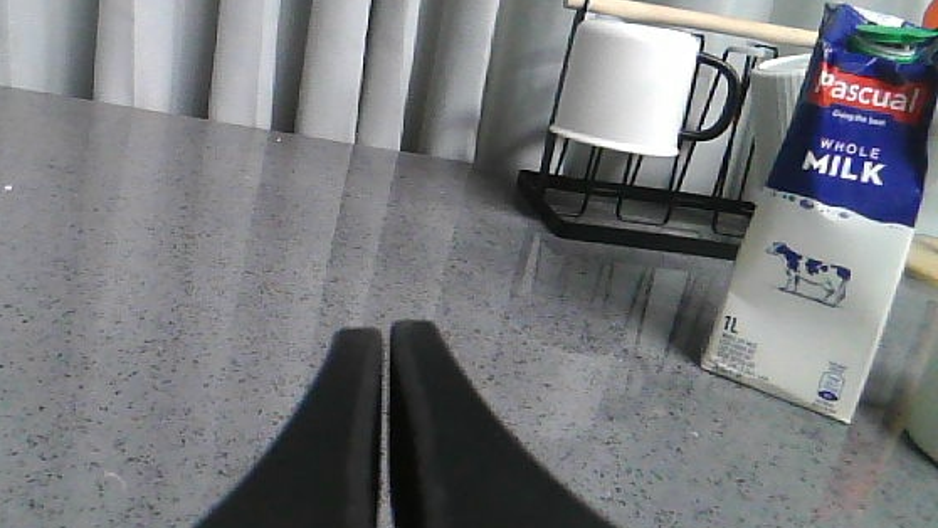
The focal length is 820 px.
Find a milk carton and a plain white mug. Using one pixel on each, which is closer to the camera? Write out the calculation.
Milk carton: at (824, 251), depth ≈ 41.6 cm
Plain white mug: at (629, 71), depth ≈ 58.7 cm
Depths: 41.6 < 58.7
Closer: milk carton
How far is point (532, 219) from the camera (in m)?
0.66
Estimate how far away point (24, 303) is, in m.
0.40
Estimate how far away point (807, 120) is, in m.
0.41
